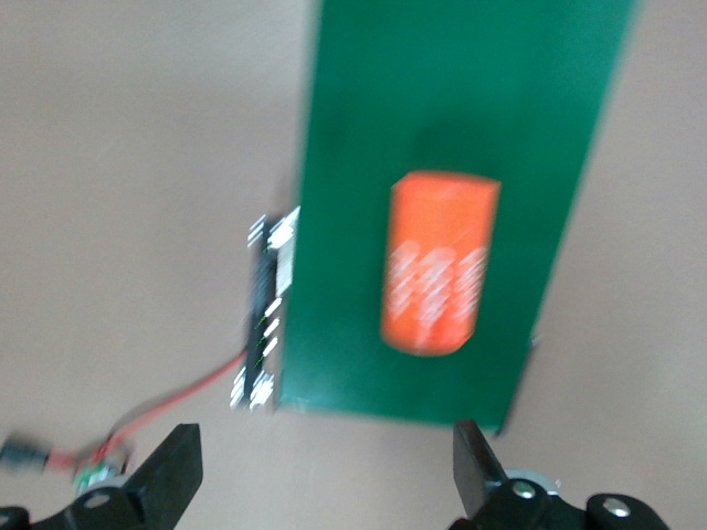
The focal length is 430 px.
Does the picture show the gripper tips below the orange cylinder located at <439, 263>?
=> Yes.
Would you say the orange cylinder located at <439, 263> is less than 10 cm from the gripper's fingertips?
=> Yes.
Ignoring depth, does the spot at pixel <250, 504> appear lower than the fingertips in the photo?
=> Yes.
